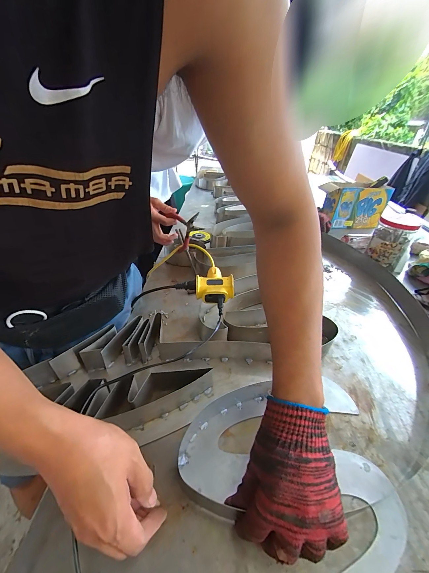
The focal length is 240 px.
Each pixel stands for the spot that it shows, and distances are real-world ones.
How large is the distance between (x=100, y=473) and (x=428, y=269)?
0.91m

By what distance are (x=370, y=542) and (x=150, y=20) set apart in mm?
535

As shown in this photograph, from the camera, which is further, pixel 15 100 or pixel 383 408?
pixel 383 408

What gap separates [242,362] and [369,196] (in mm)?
904

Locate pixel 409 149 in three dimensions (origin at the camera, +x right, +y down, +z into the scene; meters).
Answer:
(1.561, -1.095, 1.916)

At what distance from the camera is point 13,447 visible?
8.15 inches

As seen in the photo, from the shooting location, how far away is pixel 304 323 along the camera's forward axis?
0.909 ft

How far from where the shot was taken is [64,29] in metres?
0.14

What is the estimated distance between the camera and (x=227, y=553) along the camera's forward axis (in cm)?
26.2

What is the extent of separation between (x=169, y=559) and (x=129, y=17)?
1.572ft

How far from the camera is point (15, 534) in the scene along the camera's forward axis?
773 mm

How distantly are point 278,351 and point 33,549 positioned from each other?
0.34 m

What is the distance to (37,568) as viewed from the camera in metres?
0.25

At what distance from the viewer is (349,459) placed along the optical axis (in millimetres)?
342

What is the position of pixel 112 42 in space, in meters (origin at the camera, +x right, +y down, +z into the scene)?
(-0.069, -0.163, 0.160)

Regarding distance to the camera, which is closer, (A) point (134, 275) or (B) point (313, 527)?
(B) point (313, 527)

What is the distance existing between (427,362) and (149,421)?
1.828 ft

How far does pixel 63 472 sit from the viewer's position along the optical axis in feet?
0.68

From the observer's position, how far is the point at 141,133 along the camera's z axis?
0.675 feet

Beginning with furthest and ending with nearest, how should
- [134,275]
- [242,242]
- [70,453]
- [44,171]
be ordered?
[242,242], [134,275], [70,453], [44,171]

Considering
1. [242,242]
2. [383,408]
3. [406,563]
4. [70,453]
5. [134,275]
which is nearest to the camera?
[70,453]

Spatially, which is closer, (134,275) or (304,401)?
(304,401)

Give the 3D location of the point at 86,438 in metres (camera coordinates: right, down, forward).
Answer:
(-0.117, 0.138, 0.217)
